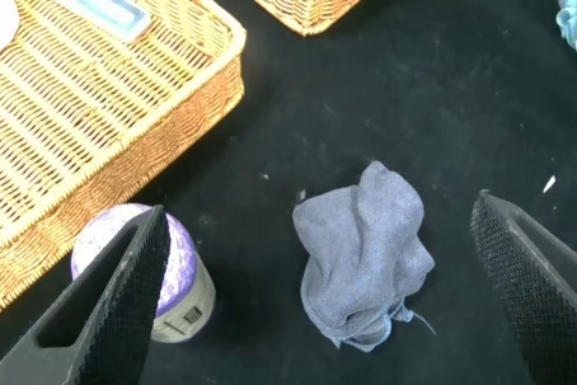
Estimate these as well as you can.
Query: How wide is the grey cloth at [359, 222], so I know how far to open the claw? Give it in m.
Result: Probably around 0.095 meters.
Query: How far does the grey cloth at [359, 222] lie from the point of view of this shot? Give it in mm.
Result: Looks like 288 millimeters.
